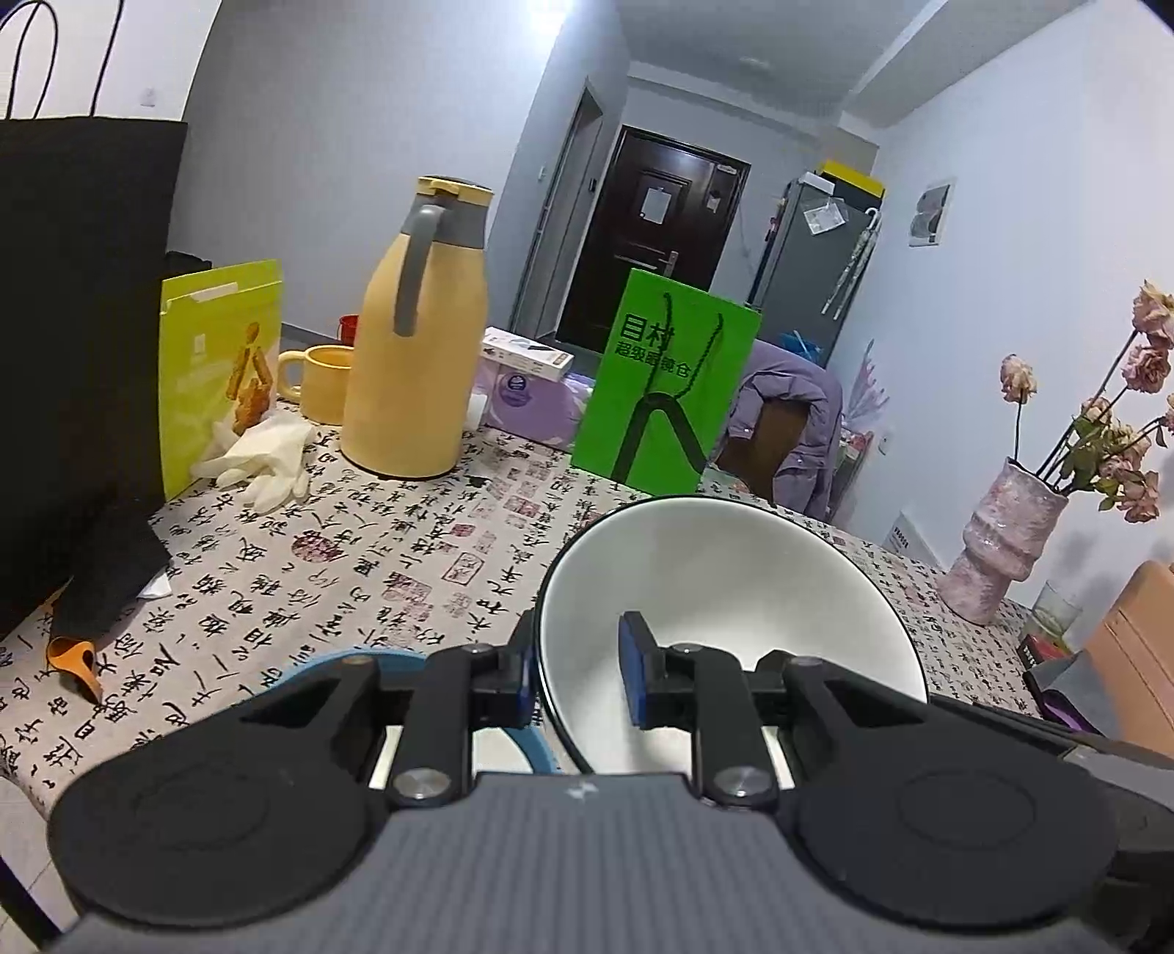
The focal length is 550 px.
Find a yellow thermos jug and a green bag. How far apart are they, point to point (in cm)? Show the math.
Yellow thermos jug: pixel (425, 306), depth ~ 50.2 cm
Green bag: pixel (679, 346), depth ~ 67.1 cm
Difference across the image ~ 27.4 cm
Depth difference = 67.1 - 50.2 = 16.9 cm
Straight-line distance = sqrt(difference across the image**2 + depth difference**2) = sqrt(27.4**2 + 16.9**2) = 32.2 cm
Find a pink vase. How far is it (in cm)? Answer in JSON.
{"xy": [1012, 521], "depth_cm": 62.5}
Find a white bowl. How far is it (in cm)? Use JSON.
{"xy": [735, 577], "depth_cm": 17.9}
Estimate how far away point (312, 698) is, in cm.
8.0
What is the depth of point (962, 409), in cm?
147.3
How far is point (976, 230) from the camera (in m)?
1.517
